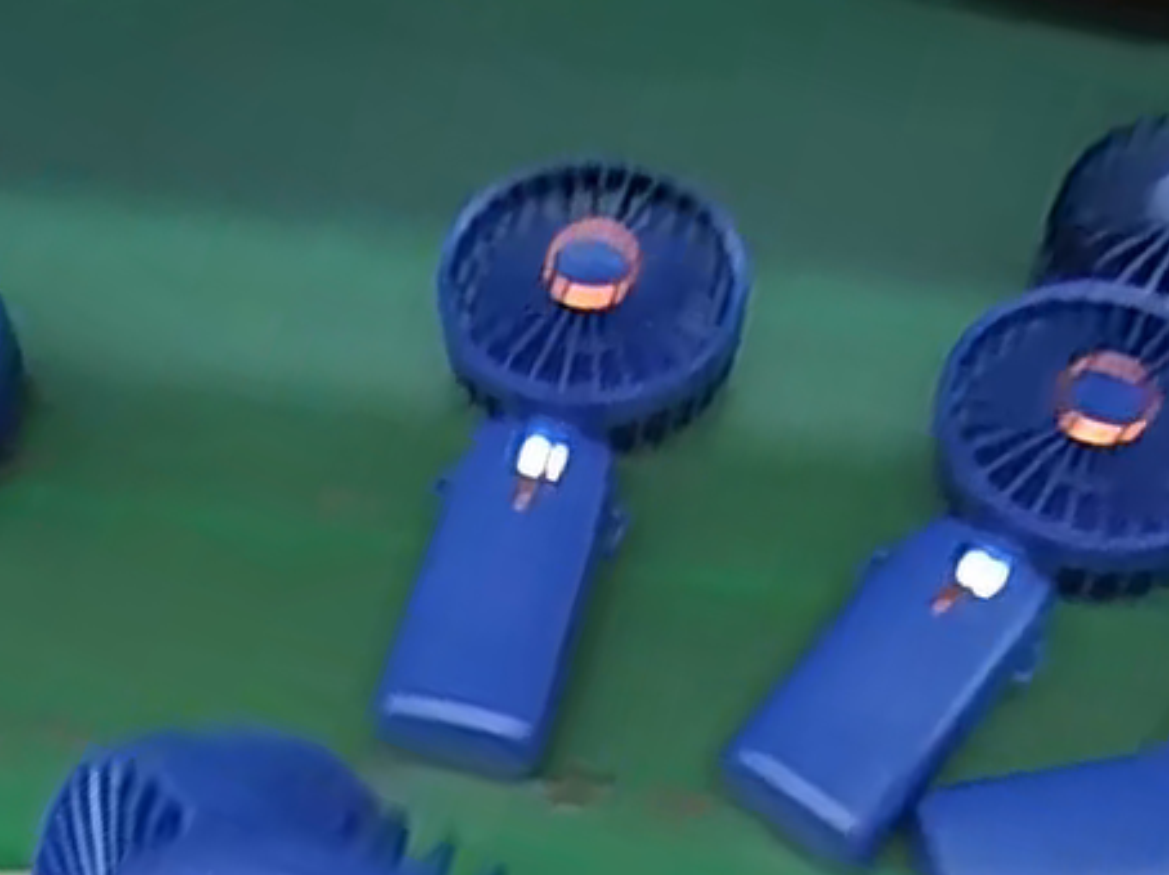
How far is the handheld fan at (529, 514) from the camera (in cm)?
49.3
